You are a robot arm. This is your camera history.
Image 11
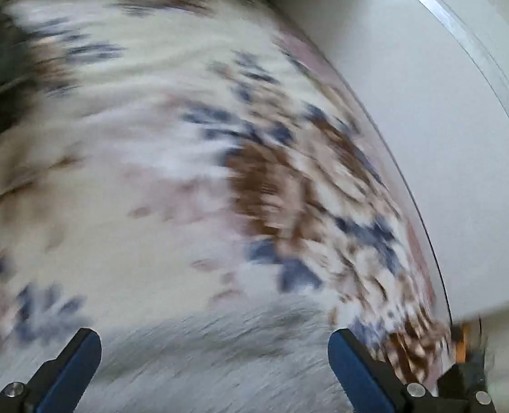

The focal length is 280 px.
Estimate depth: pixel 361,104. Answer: 0.697 m
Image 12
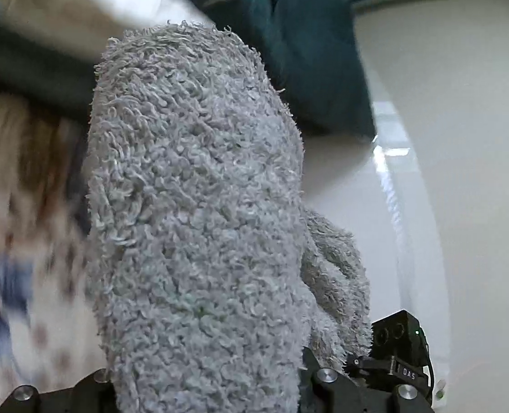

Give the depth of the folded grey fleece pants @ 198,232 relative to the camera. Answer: 0.071 m
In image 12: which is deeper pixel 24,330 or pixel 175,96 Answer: Pixel 24,330
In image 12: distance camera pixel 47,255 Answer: 0.266 m
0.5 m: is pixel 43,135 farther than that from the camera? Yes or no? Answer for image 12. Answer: No
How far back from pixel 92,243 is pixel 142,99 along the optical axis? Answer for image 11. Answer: 0.086 m
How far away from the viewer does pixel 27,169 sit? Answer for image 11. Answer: 0.199 m
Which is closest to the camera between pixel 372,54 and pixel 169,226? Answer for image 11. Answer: Pixel 169,226
